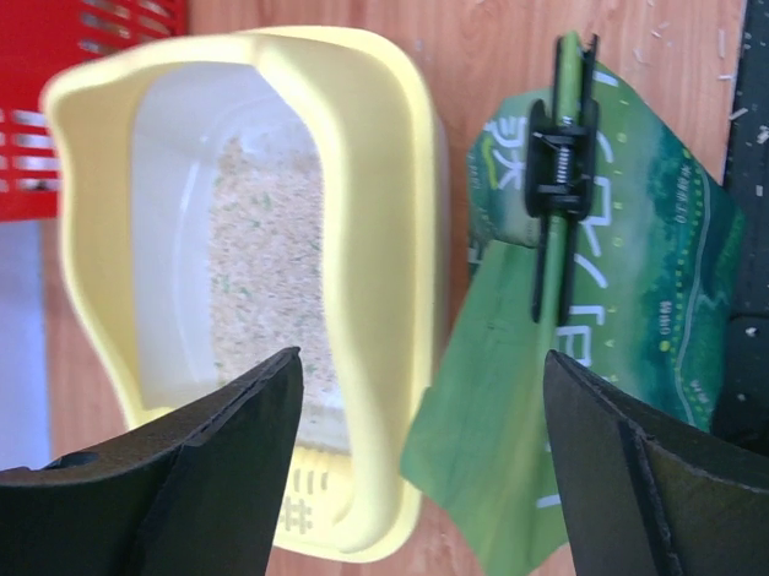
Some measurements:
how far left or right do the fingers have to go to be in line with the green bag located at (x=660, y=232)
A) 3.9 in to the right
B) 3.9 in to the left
A
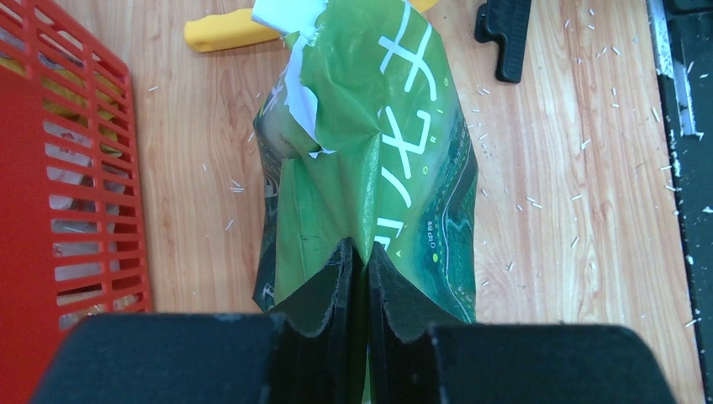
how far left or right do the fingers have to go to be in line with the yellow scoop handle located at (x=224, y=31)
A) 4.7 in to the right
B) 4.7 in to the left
B
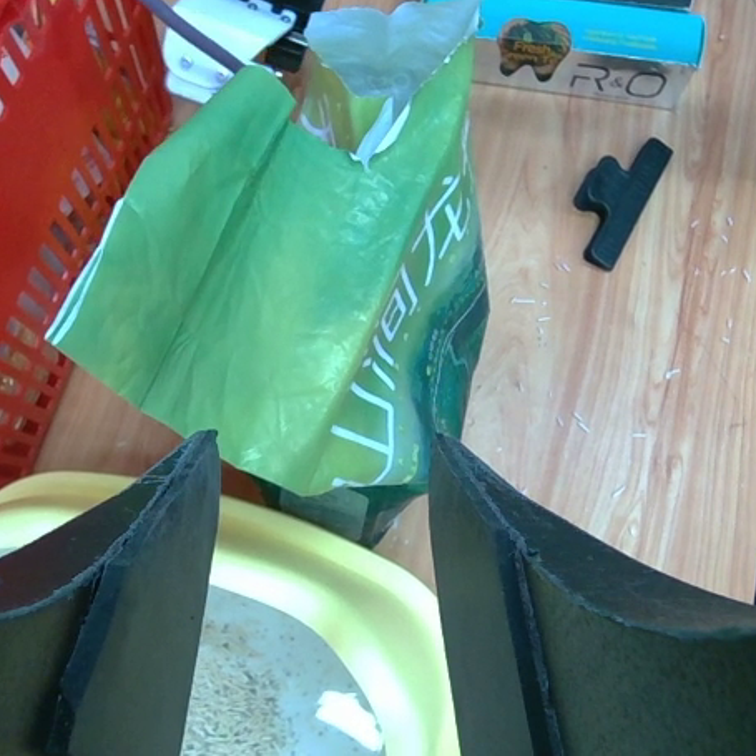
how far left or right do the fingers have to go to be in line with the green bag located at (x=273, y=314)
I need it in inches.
0.7 in to the left.
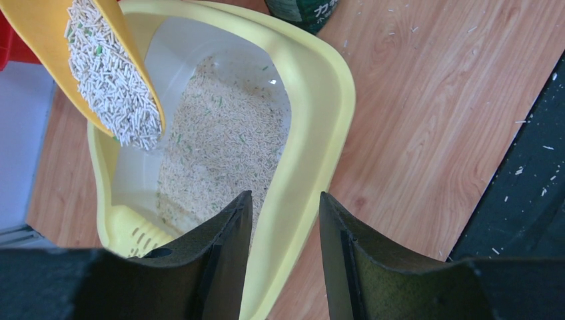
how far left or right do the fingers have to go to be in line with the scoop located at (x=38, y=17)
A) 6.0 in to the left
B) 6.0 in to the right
A
